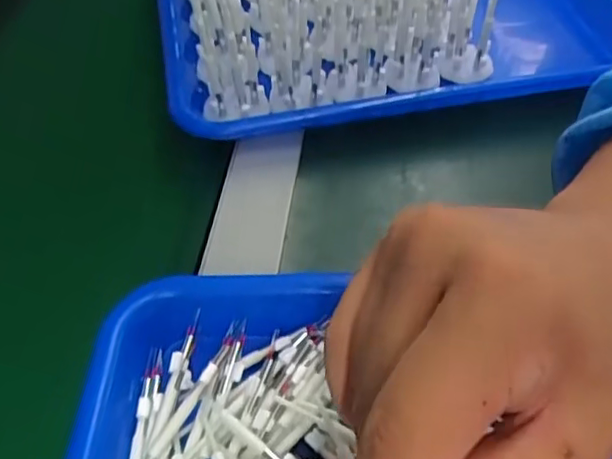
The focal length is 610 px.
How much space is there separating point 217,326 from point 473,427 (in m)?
0.169

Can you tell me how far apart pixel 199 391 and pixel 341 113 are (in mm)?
173

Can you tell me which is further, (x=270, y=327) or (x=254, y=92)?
(x=254, y=92)

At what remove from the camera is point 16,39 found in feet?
6.861

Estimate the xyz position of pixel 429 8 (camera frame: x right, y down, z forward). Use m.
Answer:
(0.087, -0.157, 0.411)

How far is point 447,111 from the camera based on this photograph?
389 mm

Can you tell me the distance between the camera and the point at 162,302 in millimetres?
280

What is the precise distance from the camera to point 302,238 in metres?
0.330

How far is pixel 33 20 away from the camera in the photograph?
202.1 centimetres

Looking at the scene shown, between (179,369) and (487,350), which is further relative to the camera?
(179,369)

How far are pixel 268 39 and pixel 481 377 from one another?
0.303 meters

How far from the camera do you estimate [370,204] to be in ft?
1.127

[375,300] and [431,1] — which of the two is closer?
[375,300]

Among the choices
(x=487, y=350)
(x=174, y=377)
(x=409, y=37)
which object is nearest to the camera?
(x=487, y=350)

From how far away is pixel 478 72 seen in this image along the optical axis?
392 mm

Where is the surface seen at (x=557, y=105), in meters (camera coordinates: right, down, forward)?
(0.173, -0.085, 0.394)

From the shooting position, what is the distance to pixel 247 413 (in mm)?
257

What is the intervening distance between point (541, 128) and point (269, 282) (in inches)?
8.98

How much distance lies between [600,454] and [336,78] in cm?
27.3

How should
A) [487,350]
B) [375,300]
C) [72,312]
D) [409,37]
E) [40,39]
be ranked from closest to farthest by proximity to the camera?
[487,350] < [375,300] < [409,37] < [72,312] < [40,39]

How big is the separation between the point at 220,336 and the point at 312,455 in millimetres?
71

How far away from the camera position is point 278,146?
37.2 cm

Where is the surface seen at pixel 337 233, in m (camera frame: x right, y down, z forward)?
(0.018, 0.002, 0.331)
